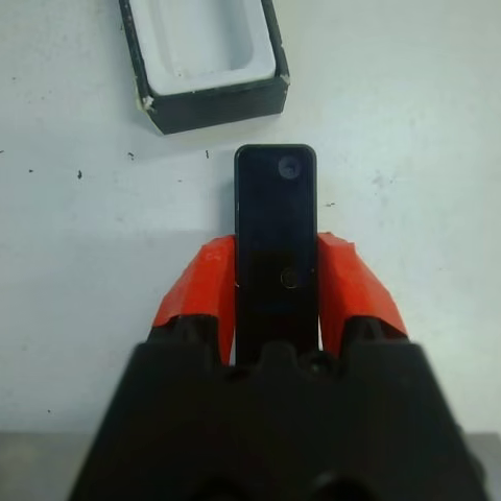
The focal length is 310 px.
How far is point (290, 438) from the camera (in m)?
0.046
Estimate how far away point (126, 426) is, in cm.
4.7
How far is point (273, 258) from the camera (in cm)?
10.6
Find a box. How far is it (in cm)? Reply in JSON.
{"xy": [204, 57], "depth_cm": 11.6}
